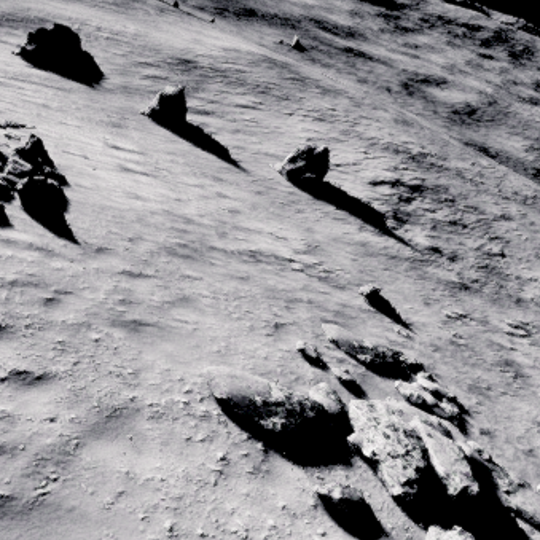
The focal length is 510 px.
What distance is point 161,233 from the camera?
1347cm

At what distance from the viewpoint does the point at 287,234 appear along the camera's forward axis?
19.3 meters

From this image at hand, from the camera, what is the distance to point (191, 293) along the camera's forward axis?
35.3 feet

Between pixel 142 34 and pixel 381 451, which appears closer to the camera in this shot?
pixel 381 451

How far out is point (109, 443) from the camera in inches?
231

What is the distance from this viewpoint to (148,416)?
21.7ft

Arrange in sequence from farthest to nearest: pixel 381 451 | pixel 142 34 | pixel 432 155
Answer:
pixel 142 34, pixel 432 155, pixel 381 451

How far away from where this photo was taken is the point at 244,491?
6109 mm

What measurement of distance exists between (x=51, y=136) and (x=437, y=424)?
54.7ft

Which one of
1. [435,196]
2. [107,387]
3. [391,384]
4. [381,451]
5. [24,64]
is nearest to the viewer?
[107,387]

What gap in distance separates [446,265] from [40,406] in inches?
872

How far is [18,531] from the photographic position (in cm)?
453

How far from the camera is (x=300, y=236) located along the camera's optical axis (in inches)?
778

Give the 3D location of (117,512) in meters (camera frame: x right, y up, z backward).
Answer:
(-1.54, -2.43, -5.12)

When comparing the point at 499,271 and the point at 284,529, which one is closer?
the point at 284,529

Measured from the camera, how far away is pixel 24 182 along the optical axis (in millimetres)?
11085

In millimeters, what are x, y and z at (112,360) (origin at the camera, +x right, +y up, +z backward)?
(-2300, -1311, -7375)

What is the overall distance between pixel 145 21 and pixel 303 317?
5435cm

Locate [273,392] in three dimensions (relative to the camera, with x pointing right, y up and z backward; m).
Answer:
(0.04, -1.88, -7.87)

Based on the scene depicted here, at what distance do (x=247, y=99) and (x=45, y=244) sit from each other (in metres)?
33.7

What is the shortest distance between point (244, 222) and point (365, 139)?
88.2 feet

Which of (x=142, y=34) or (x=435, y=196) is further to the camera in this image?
(x=142, y=34)

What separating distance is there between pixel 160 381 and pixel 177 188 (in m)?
12.2
